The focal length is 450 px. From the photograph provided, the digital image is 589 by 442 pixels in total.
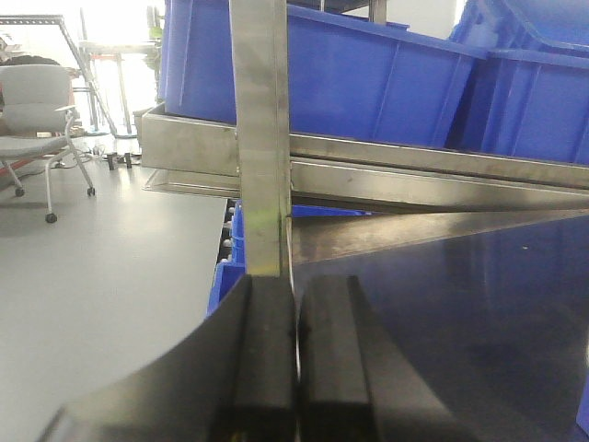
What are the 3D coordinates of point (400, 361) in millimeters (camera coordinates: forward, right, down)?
(83, 21, 29)

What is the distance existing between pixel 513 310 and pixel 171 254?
5.724ft

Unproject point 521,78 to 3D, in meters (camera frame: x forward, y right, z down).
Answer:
(0.640, 0.331, -0.170)

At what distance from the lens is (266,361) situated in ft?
0.268

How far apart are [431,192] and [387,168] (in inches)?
2.62

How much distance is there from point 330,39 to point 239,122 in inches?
7.79

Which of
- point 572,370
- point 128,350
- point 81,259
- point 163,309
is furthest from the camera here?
point 81,259

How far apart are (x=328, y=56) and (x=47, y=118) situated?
8.920 ft

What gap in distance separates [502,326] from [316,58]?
1.406 ft

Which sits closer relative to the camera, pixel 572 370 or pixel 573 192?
pixel 572 370

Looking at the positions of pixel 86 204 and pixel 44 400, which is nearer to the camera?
pixel 44 400

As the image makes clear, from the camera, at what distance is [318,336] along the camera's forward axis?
0.290ft

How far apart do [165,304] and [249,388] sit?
1.663 meters

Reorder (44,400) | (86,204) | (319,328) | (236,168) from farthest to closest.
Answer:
(86,204) → (44,400) → (236,168) → (319,328)

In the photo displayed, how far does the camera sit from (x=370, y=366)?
7.9 centimetres

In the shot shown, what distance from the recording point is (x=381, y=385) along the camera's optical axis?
74mm

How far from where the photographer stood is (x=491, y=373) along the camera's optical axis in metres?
0.301

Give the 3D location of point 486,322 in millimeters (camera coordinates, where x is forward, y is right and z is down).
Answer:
(358, 158, 95)

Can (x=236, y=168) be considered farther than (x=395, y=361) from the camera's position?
Yes

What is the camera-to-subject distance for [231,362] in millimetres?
79

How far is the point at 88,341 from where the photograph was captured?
1.388m

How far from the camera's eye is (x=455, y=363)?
1.020ft

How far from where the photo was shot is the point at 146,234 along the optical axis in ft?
7.070
